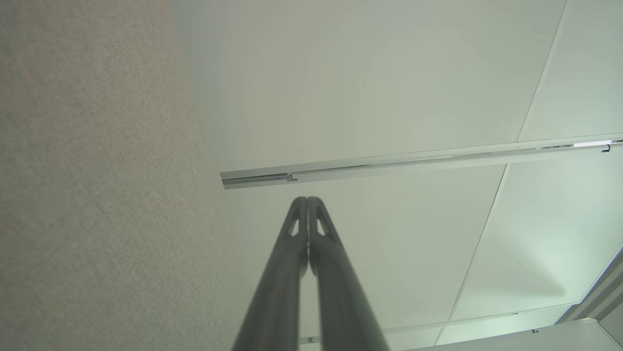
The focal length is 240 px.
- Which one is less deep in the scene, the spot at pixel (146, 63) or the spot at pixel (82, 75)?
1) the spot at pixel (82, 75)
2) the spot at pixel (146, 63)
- 1) the spot at pixel (82, 75)
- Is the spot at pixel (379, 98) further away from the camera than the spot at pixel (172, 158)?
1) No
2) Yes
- 2) Yes
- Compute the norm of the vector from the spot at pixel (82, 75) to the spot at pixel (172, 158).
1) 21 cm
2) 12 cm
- 2) 12 cm
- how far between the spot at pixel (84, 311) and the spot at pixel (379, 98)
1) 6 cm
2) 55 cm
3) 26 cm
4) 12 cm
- 2) 55 cm
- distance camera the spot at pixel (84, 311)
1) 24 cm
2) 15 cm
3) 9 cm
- 2) 15 cm
